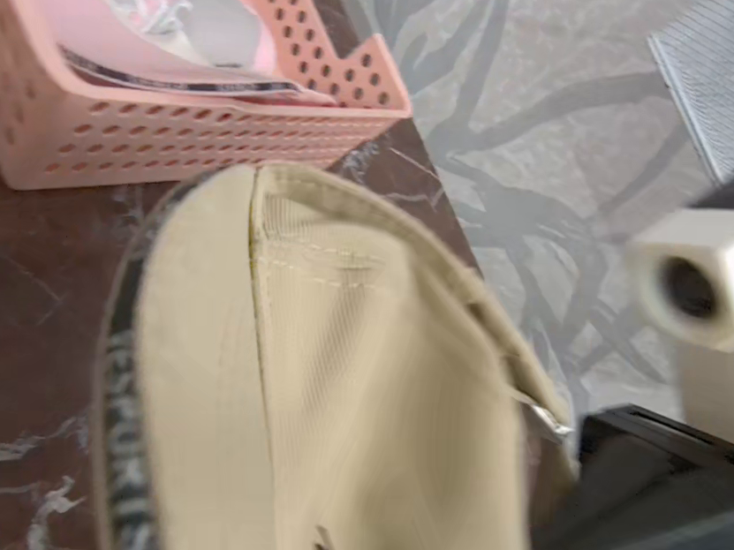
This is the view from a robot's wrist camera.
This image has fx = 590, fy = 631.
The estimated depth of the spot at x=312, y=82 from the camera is 50.0cm.
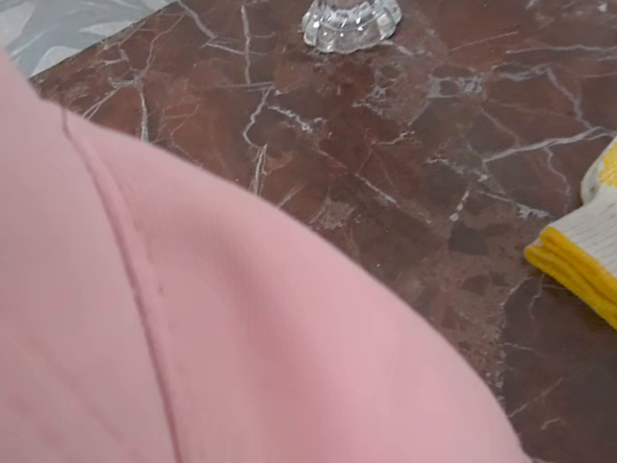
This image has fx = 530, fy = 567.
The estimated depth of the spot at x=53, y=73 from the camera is 58.2cm.
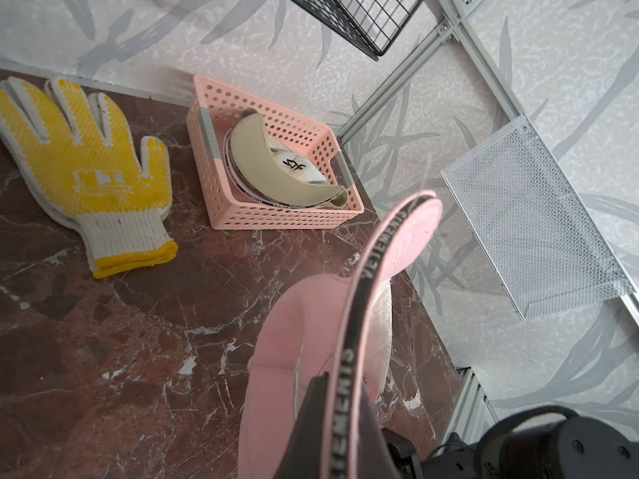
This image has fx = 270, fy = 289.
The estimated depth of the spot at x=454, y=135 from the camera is 66.0cm.
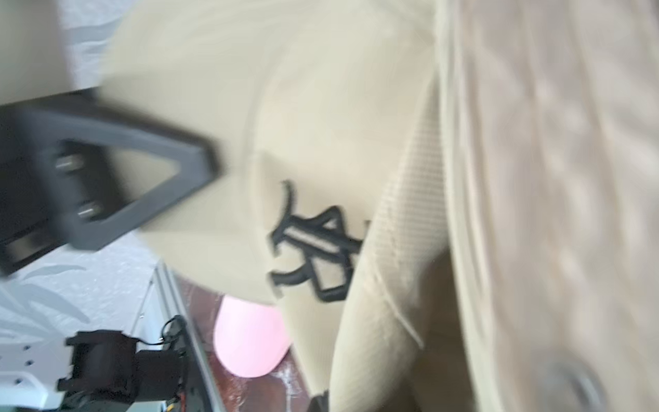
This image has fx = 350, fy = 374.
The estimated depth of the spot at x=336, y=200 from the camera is 13.1cm.
